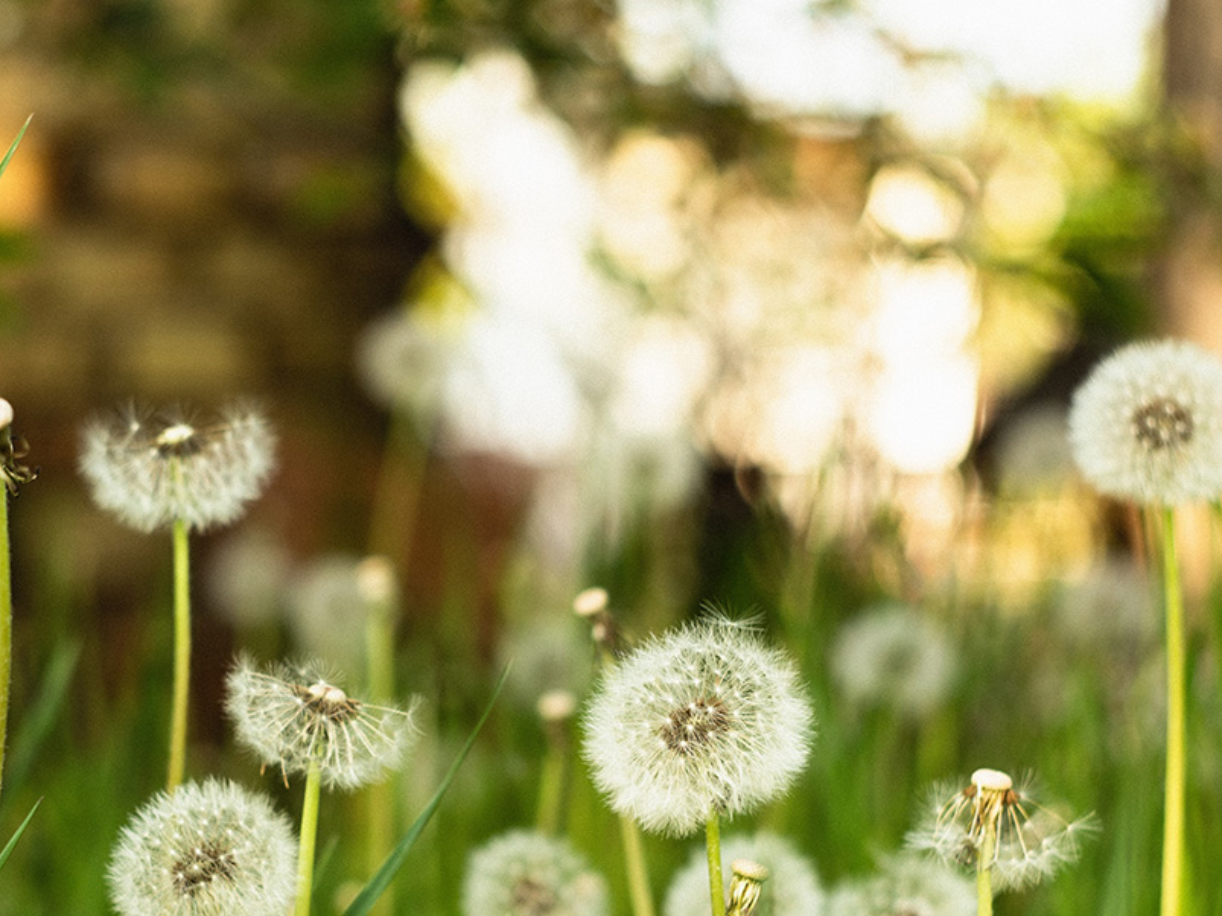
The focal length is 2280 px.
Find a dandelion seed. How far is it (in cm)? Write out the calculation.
Location: (697, 726)
Edge pixels: (594, 778), (798, 679)
Apparent size = sqrt((798 - 594)^2 + (778 - 679)^2) = 227 px
Actual size ≈ 4.4 cm
Depth = focal length * actual size / apparent size = 2280 * 4.4 / 227 = 44.2 cm
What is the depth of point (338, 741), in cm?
45.5
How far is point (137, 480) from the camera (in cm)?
49.8
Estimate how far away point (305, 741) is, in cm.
45.2
